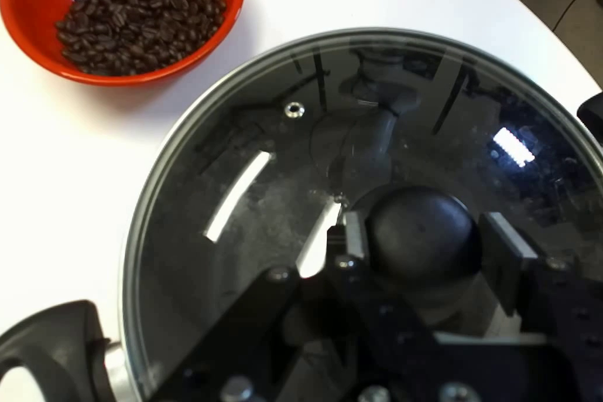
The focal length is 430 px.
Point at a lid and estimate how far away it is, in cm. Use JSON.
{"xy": [366, 111], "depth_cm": 23.5}
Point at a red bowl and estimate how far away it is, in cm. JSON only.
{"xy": [35, 1], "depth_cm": 30.5}
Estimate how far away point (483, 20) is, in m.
0.373
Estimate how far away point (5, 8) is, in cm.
27.8
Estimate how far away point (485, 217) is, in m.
0.163
